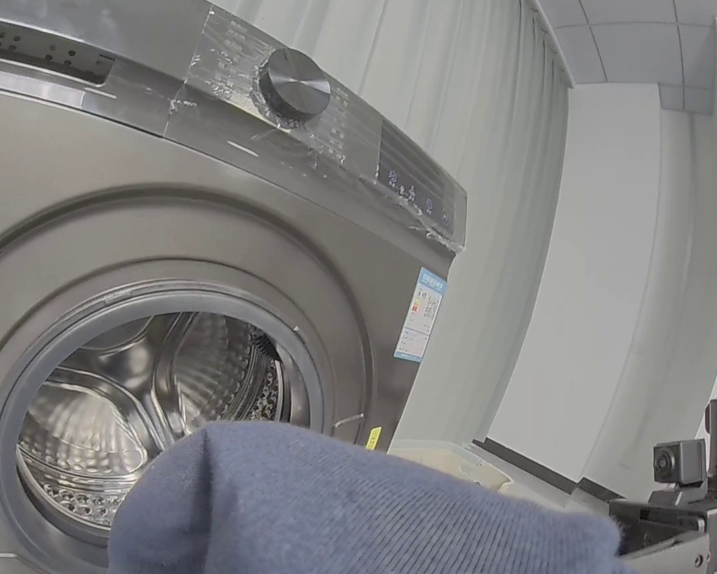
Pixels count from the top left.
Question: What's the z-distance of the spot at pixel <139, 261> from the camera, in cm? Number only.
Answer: 21.6

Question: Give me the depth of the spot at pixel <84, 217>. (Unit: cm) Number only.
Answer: 18.4

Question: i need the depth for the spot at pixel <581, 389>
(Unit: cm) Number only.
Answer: 210.4

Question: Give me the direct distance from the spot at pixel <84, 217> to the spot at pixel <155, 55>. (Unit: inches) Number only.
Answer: 4.6

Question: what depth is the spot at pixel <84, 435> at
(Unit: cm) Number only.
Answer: 40.3

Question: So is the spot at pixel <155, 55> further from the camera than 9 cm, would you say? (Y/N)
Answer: Y

